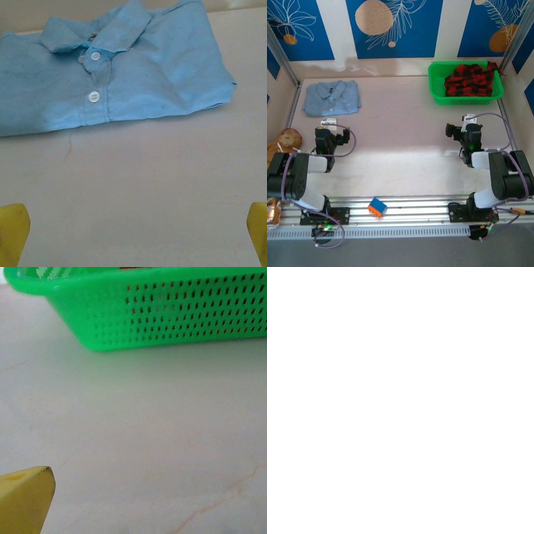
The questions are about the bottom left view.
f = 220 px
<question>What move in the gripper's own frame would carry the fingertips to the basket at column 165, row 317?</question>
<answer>0.4 cm to the right; 5.0 cm up; 14.7 cm forward</answer>
